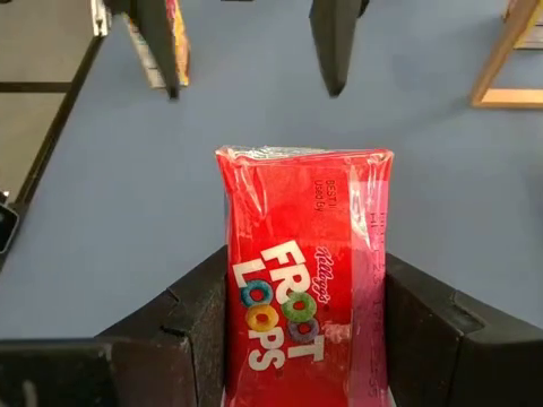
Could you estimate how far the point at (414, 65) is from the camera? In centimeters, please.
Approximately 45.3 cm.
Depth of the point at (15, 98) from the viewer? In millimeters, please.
Approximately 1692 mm.
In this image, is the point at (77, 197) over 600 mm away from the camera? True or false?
False.
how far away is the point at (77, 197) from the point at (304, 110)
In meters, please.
Approximately 0.271 m.
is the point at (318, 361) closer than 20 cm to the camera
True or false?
True.
